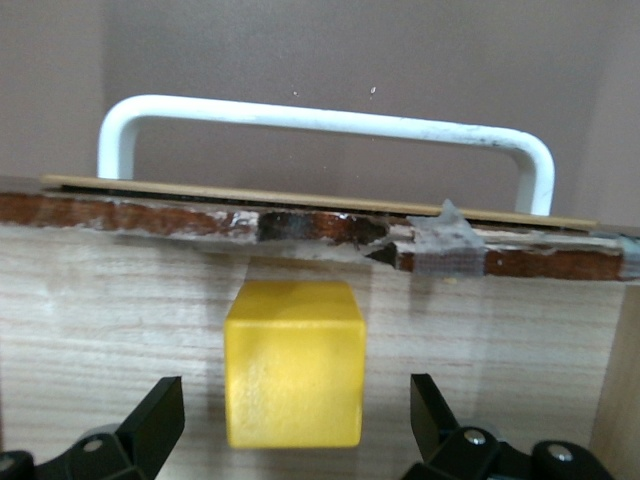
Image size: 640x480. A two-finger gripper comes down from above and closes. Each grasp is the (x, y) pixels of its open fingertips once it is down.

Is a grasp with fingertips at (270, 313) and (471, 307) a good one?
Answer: No

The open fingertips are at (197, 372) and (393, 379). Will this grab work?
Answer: Yes

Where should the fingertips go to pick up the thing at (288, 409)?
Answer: [[211, 348], [381, 345]]

